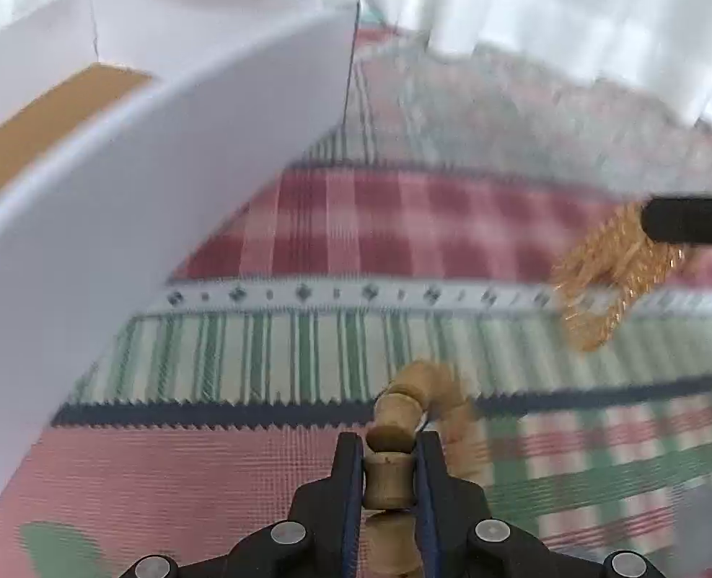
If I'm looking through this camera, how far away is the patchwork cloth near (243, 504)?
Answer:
around 15.8 cm
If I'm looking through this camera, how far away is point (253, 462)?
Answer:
around 16.9 cm
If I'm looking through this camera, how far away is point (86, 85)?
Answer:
around 34.2 cm
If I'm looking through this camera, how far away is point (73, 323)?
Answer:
around 16.4 cm
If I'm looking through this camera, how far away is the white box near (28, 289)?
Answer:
around 13.3 cm
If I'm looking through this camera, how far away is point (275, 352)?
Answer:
around 20.0 cm
